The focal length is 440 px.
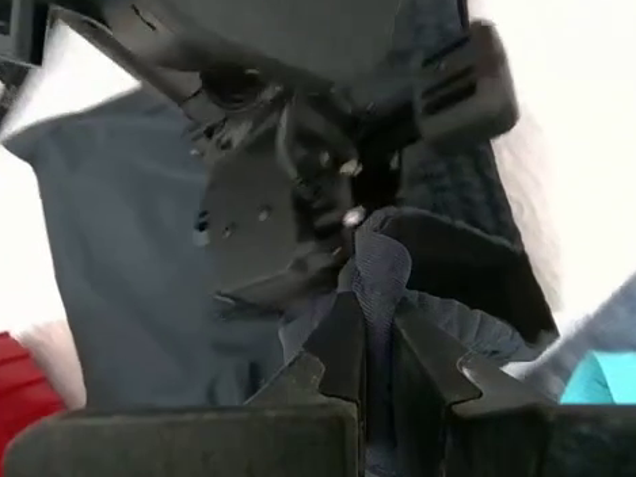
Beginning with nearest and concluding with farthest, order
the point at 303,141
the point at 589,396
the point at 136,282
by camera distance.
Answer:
the point at 303,141
the point at 589,396
the point at 136,282

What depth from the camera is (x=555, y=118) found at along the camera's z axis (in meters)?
0.27

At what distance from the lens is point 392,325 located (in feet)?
0.29

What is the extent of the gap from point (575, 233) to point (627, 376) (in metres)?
0.09

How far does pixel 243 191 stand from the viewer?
0.566ft

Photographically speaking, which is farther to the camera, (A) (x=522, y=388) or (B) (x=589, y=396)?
(B) (x=589, y=396)

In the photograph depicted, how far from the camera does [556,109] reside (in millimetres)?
271

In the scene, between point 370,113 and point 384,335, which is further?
point 370,113

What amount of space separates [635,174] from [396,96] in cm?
17.2

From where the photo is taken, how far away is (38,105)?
0.46 meters

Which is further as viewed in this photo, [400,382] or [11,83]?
[11,83]

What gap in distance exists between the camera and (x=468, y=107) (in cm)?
16.5

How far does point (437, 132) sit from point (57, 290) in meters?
0.44

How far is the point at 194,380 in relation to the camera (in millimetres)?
390

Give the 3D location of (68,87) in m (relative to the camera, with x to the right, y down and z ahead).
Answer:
(-0.246, -0.150, 0.441)

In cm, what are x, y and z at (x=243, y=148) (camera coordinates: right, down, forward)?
(-3.0, -3.6, 17.7)

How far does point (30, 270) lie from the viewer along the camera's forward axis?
19.00 inches

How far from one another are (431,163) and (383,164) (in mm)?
85

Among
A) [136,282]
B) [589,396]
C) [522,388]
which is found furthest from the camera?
[136,282]

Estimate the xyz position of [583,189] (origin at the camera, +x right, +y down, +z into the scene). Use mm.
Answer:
(169, -32, 272)

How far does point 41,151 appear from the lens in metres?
0.46

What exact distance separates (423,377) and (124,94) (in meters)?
0.42

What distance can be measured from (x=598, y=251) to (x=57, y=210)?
0.48m
